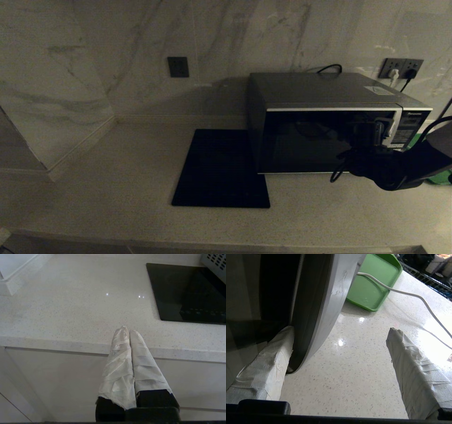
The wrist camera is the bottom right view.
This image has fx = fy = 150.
From where this photo was taken, how far away is the green tray located at (x=370, y=284)? No need to be exact.
47 centimeters

Could you check if point (x=357, y=355) is closer to the camera than 80 centimeters? Reply YES or NO.
YES

Tell me whether point (x=348, y=354) is closer to the camera than point (x=442, y=289). Reply YES or NO.
YES

Tell me how far into the scene point (x=258, y=365) sits, measured from the camera. No need to be exact.
8 centimeters

Find the distance between point (x=355, y=393) and the camera. No need to be exact.
26 centimeters

